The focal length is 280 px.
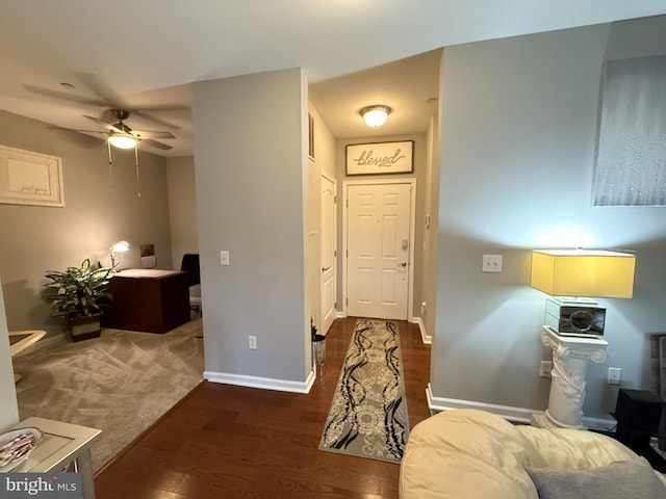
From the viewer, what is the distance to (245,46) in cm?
193

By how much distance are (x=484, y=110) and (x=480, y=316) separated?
148cm

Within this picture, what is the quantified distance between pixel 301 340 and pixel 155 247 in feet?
13.2

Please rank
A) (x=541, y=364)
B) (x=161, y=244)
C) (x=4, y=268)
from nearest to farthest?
(x=541, y=364) < (x=4, y=268) < (x=161, y=244)

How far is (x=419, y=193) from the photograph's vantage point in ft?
12.8

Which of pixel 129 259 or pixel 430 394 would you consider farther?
pixel 129 259

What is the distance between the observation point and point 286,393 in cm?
242

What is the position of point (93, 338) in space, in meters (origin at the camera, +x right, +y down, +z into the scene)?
(-3.06, 1.13, 3.52)

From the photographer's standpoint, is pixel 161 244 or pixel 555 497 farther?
pixel 161 244

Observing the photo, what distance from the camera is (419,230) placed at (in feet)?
12.9

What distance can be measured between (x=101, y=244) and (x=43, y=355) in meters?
1.55

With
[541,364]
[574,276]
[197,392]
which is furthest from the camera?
[197,392]

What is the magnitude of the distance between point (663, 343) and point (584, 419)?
71 cm

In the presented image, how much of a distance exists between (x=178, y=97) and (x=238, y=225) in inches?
60.0

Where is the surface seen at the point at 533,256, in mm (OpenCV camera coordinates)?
(1358, 46, 1869)

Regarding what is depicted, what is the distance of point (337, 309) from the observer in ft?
14.1

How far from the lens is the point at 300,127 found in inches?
87.0

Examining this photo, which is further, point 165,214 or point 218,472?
point 165,214

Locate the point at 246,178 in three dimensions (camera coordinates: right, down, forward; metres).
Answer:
(-0.74, -0.61, 2.34)

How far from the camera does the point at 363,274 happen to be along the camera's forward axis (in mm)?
4191

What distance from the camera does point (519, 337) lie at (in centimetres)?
201

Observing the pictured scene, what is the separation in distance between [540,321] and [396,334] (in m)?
1.87

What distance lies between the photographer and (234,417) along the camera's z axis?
210 centimetres
